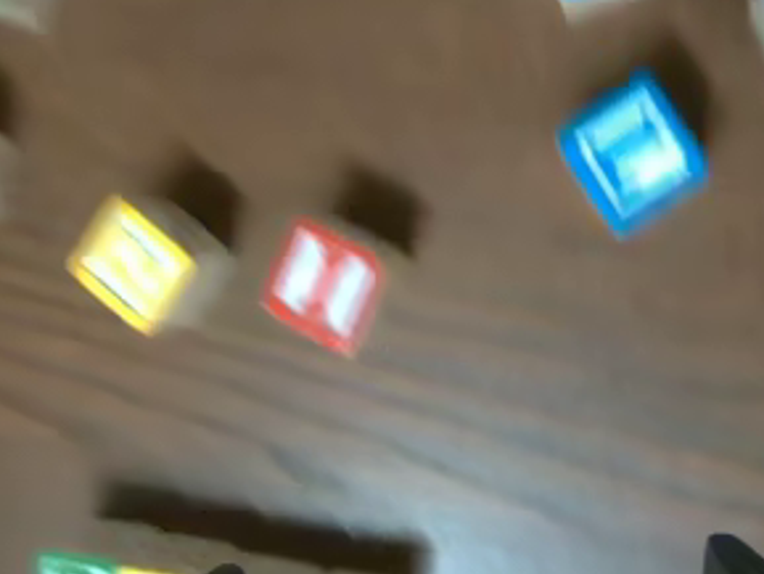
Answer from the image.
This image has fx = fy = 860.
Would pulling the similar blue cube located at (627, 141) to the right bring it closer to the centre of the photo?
No.

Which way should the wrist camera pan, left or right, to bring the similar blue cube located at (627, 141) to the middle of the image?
Right.

